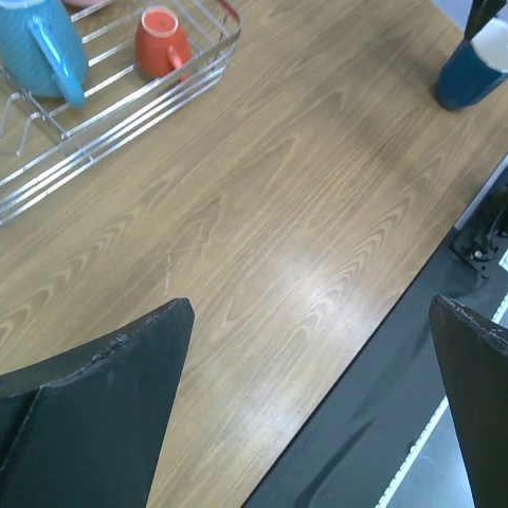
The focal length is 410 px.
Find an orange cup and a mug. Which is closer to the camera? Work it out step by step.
Orange cup: pixel (161, 42), depth ≈ 45.2 cm
Mug: pixel (484, 62), depth ≈ 53.8 cm
Comparison: 45.2 < 53.8
Answer: orange cup
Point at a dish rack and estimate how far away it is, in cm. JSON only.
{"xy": [34, 143], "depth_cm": 45.9}
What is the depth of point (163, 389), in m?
0.12
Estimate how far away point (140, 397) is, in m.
0.11
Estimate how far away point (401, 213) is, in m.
0.57
